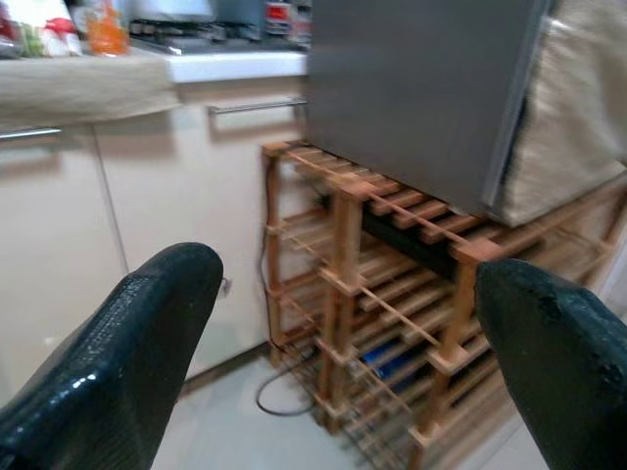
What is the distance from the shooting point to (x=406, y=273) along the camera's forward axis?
0.717 metres

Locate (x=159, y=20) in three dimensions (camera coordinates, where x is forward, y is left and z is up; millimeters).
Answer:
(876, 344, 469)

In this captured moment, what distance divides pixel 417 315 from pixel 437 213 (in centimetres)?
19.2

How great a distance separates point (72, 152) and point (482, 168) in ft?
1.875

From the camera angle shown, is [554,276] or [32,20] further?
[32,20]

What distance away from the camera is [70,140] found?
565 mm

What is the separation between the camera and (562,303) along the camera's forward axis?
0.235 ft

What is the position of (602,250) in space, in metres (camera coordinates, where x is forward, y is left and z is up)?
(0.859, -0.627, -0.041)

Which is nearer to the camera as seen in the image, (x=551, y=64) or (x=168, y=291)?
(x=168, y=291)

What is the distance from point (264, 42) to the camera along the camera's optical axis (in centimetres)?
82.8

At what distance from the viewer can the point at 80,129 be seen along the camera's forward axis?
1.859ft

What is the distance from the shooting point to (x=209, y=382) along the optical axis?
0.987 meters

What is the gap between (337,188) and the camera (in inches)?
23.81

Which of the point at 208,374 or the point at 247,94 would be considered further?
the point at 208,374

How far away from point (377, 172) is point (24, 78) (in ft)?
1.644

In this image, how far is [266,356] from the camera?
1065mm

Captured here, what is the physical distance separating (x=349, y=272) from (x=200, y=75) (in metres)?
0.398

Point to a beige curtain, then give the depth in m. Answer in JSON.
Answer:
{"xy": [573, 87], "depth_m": 0.428}
